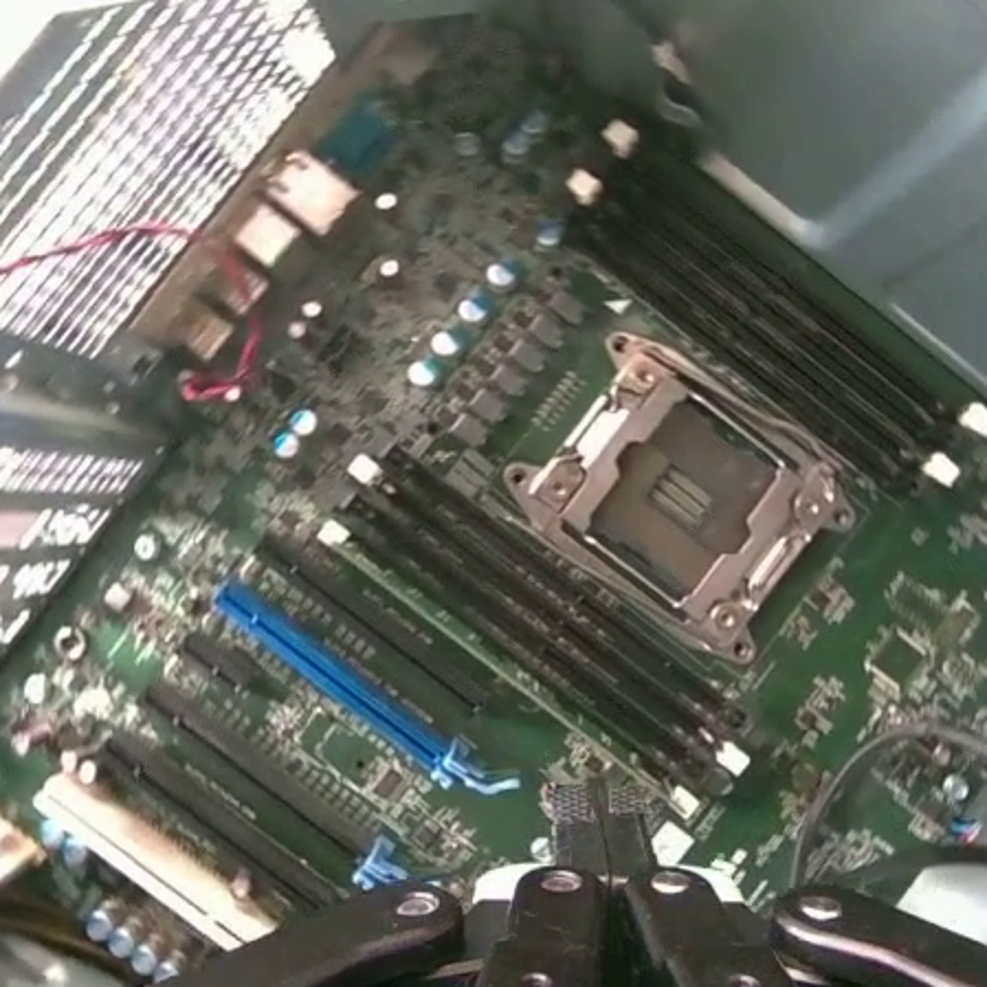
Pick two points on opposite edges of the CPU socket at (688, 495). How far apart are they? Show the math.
Real size ~ 8.4 cm
Endpoints: (582, 417), (786, 568)
Apparent size = sqrt((786 - 582)**2 + (568 - 417)**2) = 254 px
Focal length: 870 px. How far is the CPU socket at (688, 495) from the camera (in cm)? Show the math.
Distance from the camera = focal length * real size / apparent size = 870 * 8.4 / 254 = 28.8 cm
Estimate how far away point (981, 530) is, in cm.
29.5
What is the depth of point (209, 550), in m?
0.29
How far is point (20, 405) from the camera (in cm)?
20.3
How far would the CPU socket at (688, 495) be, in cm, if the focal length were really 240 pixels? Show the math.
Distance from the camera = focal length * real size / apparent size = 240 * 8.4 / 254 = 7.9 cm
